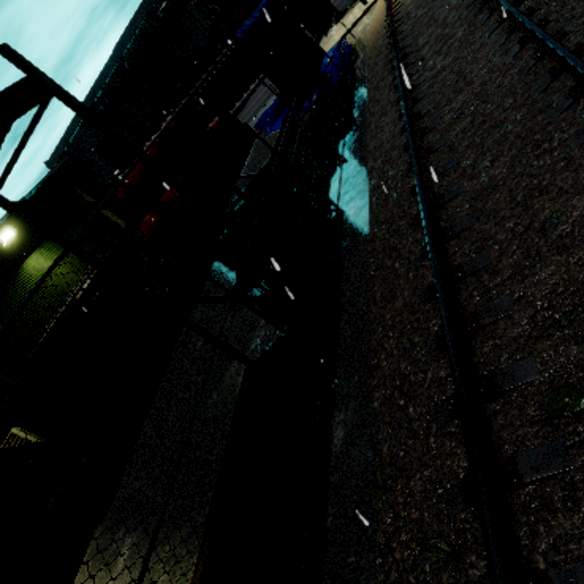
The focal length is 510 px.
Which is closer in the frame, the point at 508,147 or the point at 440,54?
the point at 508,147

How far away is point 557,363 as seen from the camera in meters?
3.48

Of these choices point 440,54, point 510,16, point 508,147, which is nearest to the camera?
point 508,147

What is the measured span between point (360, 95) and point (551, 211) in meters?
9.99

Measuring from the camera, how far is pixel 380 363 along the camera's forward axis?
5.36 metres

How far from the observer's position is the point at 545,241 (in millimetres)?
4344

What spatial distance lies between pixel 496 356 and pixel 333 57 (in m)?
16.7

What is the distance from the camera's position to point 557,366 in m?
3.47

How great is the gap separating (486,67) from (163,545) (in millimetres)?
8354

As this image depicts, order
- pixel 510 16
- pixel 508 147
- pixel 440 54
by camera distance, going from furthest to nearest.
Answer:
pixel 440 54, pixel 510 16, pixel 508 147

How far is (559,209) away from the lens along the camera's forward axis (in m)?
4.45

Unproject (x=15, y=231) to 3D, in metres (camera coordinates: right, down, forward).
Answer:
(-7.60, -1.62, 14.59)

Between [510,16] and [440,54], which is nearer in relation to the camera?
[510,16]

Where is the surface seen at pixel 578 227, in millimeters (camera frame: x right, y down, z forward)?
(2406, -535, 4132)

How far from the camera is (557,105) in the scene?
5.43 meters

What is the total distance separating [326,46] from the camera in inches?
908

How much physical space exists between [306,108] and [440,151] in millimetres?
11537

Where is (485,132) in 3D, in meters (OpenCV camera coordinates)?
(2.48, -2.02, 6.44)

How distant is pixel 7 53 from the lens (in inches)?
213

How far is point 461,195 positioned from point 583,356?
3033 mm

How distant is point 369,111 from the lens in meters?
11.6

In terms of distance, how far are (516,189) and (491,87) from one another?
8.75 ft
